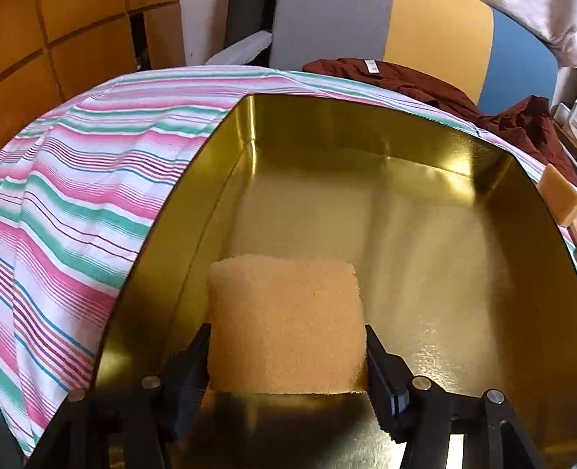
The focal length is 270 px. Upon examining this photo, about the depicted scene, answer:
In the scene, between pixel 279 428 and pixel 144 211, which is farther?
pixel 144 211

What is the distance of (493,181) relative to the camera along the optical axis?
223 mm

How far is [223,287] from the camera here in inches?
3.93

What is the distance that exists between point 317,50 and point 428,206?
2.636 feet

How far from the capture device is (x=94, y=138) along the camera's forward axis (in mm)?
266

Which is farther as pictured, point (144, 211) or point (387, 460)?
point (144, 211)

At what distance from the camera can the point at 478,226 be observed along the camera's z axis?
0.20 meters

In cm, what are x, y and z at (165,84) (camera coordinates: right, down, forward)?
(-20.3, -25.7, 36.5)

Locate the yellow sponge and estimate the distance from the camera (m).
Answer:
(286, 323), 0.094 m

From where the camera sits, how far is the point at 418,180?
22.6 cm

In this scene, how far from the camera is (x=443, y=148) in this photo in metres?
0.22

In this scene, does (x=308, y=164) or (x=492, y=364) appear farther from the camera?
(x=308, y=164)

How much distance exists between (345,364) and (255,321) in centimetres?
3.7

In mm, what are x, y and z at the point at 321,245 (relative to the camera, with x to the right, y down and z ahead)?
(22, 7, 175)

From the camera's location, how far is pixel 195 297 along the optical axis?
147 mm

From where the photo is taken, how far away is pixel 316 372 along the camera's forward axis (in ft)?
0.28

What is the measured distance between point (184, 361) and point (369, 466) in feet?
0.35

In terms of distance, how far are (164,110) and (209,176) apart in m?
0.21

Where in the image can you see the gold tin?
(548, 259)
